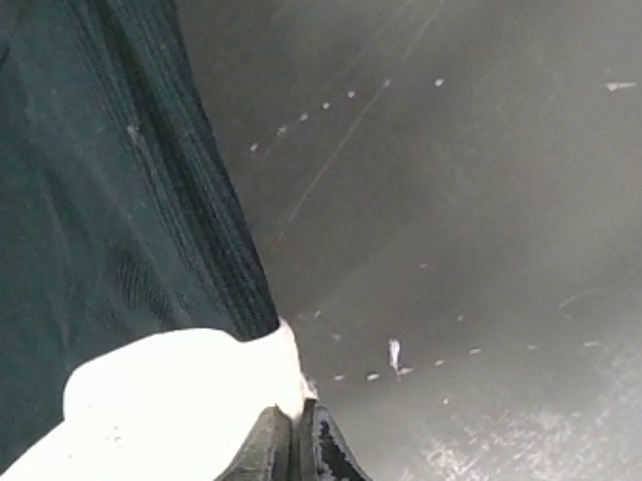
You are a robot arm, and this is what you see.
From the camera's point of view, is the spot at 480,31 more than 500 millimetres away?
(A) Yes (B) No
(B) No
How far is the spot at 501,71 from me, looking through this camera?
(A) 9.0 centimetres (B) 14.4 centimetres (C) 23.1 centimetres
(C) 23.1 centimetres
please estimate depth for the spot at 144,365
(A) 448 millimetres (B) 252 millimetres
(B) 252 millimetres
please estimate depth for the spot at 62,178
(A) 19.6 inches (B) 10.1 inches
(B) 10.1 inches
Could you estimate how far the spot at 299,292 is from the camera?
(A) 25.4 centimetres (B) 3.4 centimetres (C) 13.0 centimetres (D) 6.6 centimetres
(A) 25.4 centimetres
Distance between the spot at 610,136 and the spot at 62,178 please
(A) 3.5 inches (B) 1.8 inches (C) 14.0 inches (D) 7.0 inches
(D) 7.0 inches
